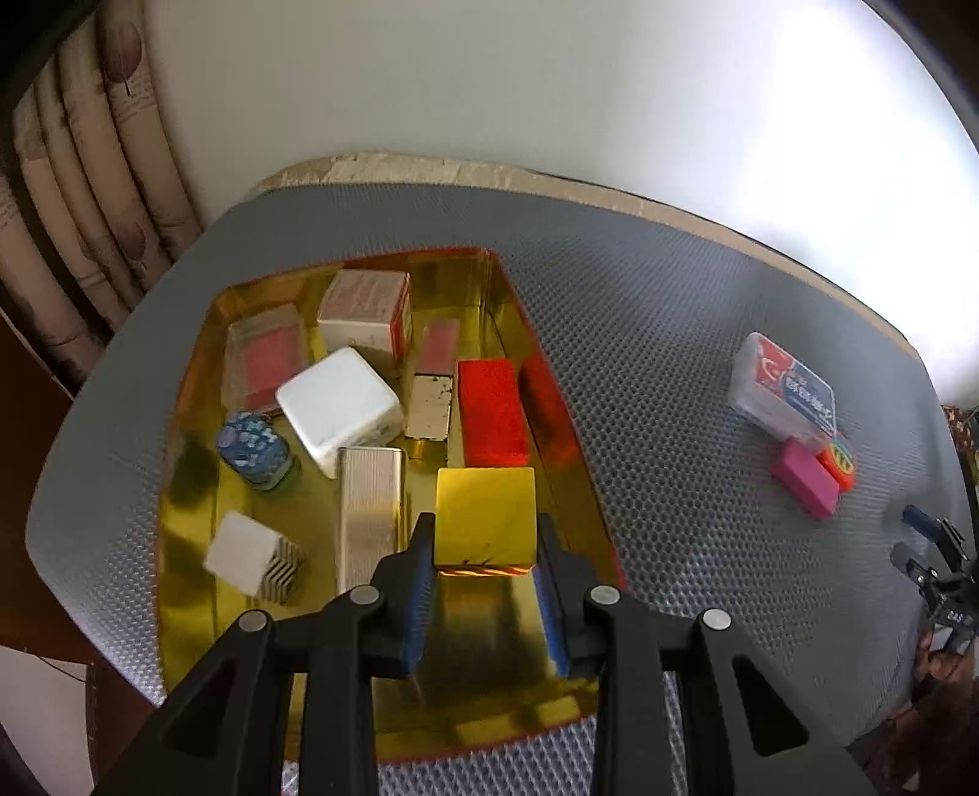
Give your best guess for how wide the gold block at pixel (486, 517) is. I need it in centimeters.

2.9 cm

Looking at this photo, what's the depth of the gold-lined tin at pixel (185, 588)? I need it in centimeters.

11.0 cm

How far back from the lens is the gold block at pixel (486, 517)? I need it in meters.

0.107 m

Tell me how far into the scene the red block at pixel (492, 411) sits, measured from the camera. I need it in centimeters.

18.2 cm

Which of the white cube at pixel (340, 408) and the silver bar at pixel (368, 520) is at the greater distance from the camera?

the white cube

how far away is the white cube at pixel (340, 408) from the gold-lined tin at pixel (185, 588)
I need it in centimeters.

11.3 cm

